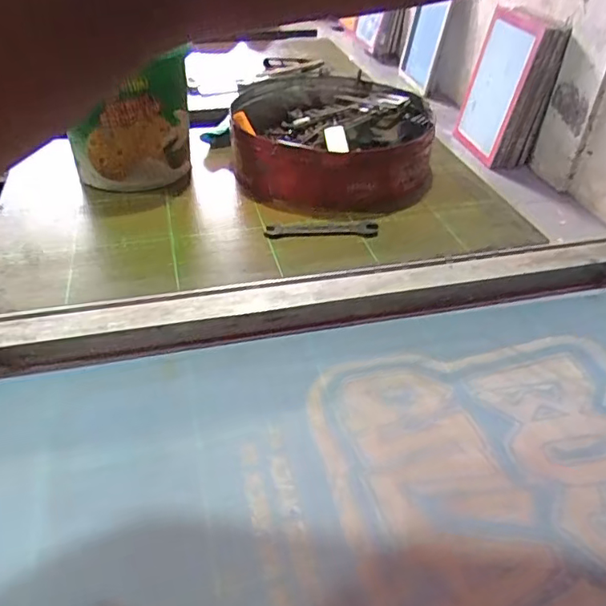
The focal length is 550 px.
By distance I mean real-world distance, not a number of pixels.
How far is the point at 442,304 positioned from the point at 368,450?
174mm

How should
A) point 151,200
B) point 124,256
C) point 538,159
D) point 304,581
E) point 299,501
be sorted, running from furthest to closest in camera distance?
point 538,159 → point 151,200 → point 124,256 → point 299,501 → point 304,581

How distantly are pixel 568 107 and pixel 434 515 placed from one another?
249.6 cm

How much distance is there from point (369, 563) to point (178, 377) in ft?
0.65

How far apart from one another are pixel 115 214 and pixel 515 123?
242.6 centimetres

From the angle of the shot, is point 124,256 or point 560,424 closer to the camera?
point 560,424

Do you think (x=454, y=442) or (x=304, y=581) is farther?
(x=454, y=442)

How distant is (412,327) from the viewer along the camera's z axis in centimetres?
48.7

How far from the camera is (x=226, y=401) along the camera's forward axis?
1.356ft

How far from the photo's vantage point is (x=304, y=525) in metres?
0.34

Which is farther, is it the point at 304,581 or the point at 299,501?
the point at 299,501

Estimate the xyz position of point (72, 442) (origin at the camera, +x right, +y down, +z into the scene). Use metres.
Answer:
(-0.162, 0.098, 0.387)

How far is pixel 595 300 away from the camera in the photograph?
522mm

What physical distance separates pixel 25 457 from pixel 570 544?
0.36 metres

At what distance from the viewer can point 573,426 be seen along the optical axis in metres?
0.40

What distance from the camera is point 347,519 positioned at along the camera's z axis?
345mm

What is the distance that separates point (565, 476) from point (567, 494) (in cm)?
1.4

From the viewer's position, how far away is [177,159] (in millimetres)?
688

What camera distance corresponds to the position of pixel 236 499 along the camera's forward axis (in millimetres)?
353

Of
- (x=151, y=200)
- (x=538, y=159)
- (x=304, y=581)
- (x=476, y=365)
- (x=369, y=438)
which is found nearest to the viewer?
(x=304, y=581)

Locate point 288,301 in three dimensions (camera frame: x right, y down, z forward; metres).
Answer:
(-0.013, -0.001, 0.469)

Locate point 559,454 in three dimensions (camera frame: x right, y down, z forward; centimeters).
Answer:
(17.9, 10.6, 38.4)

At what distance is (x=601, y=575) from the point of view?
319 millimetres
